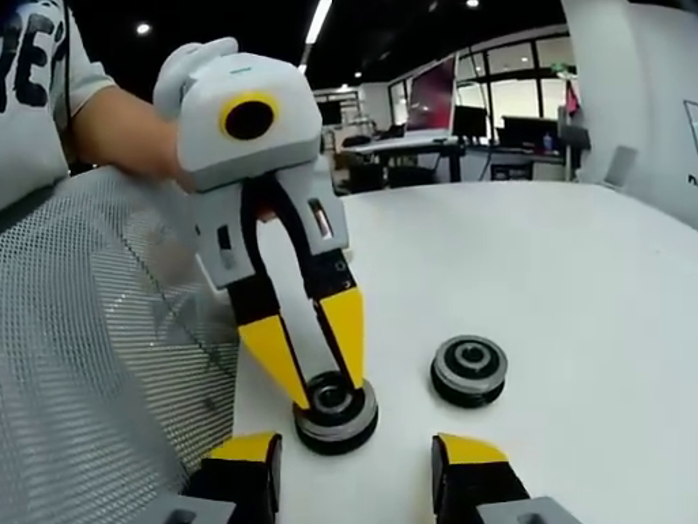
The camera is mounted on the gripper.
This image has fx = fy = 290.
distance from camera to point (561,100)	2095mm.
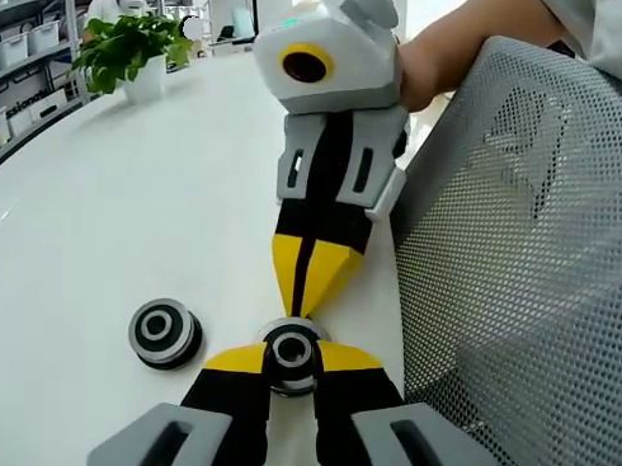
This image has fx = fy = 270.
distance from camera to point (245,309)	162mm.
